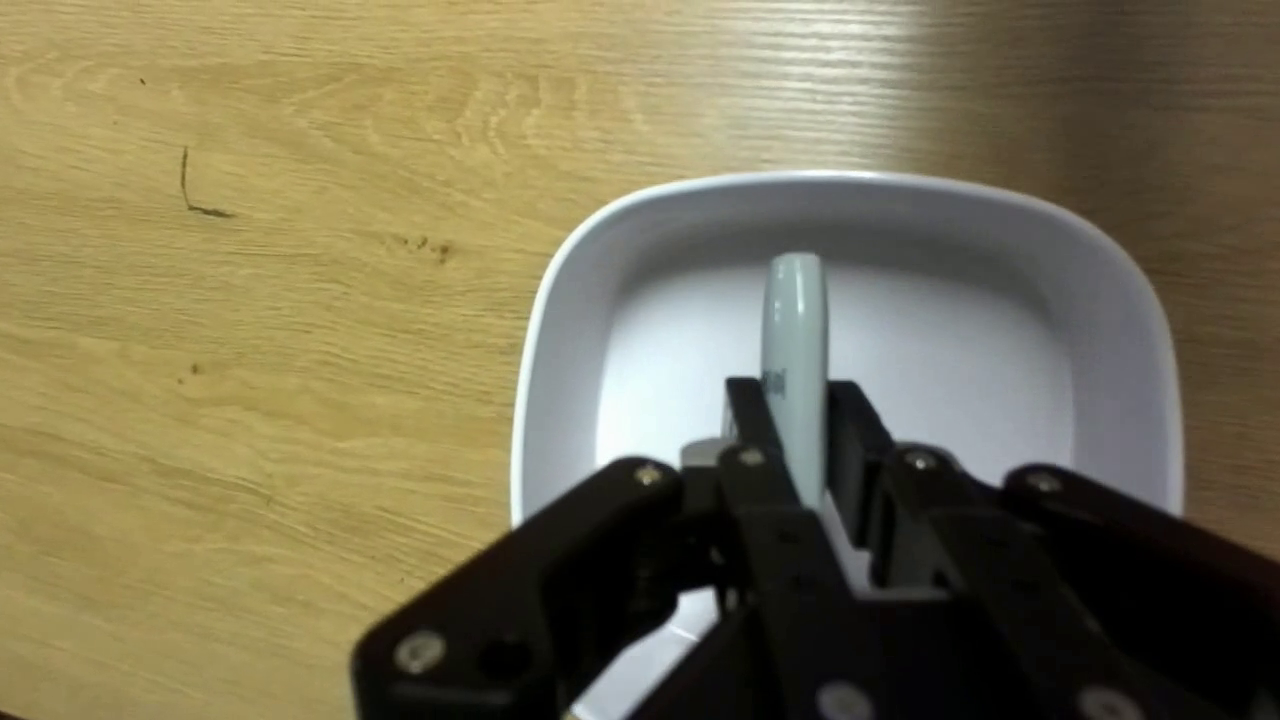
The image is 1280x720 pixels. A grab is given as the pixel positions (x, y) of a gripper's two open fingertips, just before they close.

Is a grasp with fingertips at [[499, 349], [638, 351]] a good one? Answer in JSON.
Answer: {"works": true}

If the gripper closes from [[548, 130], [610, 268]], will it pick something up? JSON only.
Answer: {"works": false, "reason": "off_balance"}

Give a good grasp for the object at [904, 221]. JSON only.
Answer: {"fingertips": [[790, 151], [797, 251]]}

